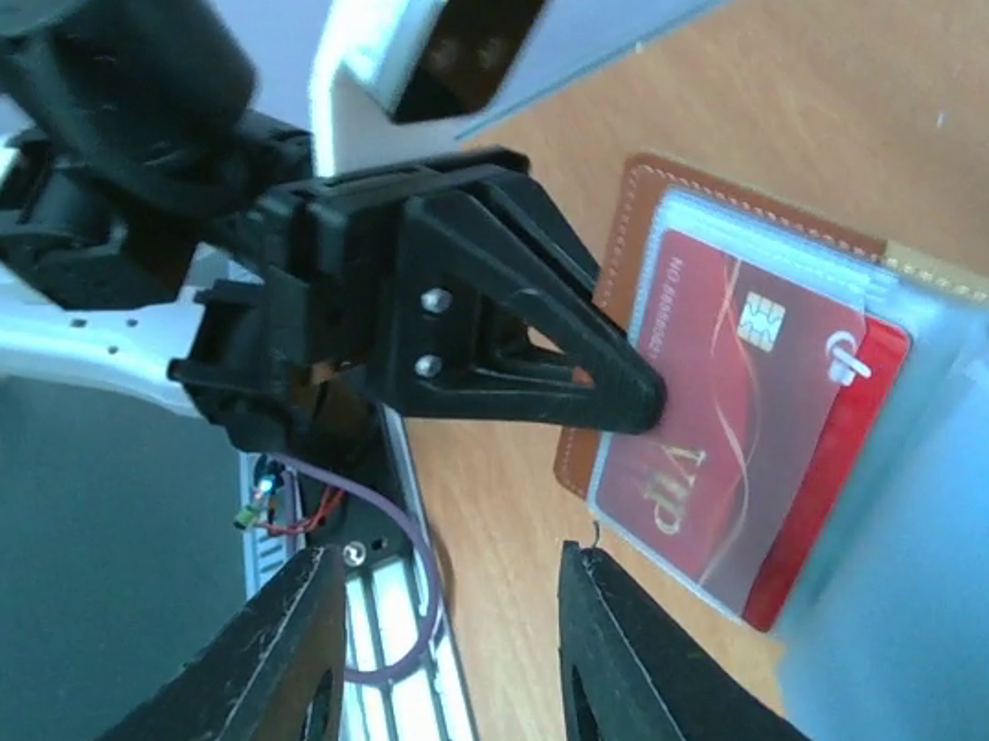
- To push the card holder at x=802, y=335 off the nearer of the photo's left and right edges, which side of it do I poke, left or right?
- Left.
- Suppose the picture is rotated 270 degrees counterclockwise. Is the card holder at x=802, y=335 then in the bottom or top half?
- Bottom.
